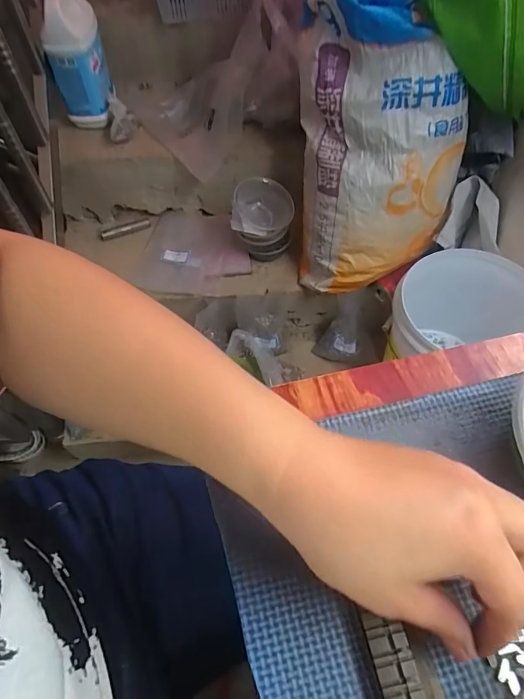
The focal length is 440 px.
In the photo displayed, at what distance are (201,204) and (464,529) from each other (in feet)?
3.426

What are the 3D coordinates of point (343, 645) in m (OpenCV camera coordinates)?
(0.040, 0.146, 0.220)

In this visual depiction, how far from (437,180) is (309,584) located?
0.774 meters

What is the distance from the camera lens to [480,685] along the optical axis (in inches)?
8.35

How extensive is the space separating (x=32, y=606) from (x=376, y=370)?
9.73 inches

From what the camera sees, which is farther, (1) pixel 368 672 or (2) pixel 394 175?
(2) pixel 394 175

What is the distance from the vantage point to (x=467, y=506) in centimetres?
17.4

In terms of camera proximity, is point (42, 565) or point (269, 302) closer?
point (42, 565)

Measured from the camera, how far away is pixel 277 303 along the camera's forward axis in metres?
1.007

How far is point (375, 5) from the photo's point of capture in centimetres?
64.2

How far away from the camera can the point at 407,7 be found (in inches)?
25.35

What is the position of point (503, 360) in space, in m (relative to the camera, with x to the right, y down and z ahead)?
(0.174, 0.008, 0.316)

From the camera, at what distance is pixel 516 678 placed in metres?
0.212

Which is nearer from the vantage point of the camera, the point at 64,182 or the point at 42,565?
the point at 42,565

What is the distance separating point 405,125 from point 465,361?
57.2cm

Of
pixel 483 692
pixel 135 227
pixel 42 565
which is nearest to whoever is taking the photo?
pixel 483 692

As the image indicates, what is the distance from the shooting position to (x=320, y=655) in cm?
21.7

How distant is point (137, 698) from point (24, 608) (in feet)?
0.408

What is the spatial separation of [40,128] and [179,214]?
13.35 inches

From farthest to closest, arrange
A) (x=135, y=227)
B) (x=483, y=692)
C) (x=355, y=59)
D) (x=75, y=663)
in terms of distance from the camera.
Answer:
1. (x=135, y=227)
2. (x=355, y=59)
3. (x=75, y=663)
4. (x=483, y=692)

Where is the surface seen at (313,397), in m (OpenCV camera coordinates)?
(0.035, 0.032, 0.301)

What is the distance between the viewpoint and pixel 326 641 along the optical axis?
0.220m

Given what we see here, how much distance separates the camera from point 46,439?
1056mm
